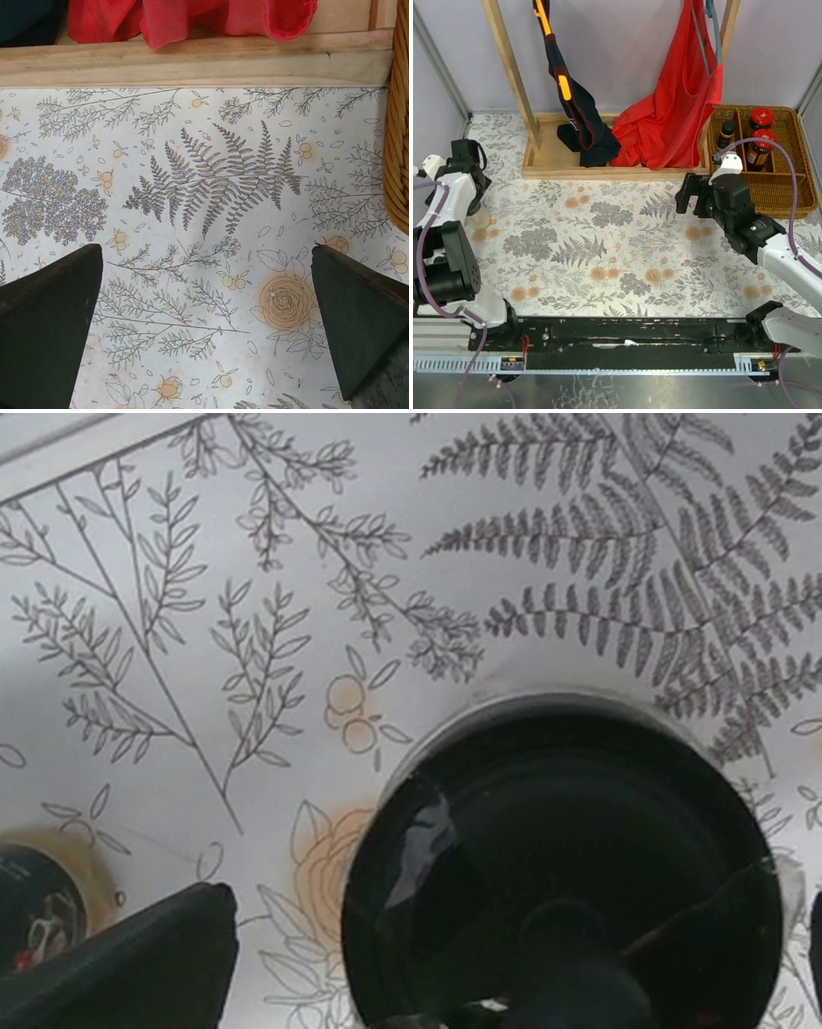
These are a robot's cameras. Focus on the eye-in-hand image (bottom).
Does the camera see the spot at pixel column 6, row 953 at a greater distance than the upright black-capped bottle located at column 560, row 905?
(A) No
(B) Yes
(B) Yes
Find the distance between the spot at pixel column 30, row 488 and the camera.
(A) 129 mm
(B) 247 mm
(B) 247 mm
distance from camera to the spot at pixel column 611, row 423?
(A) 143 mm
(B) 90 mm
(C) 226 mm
(C) 226 mm
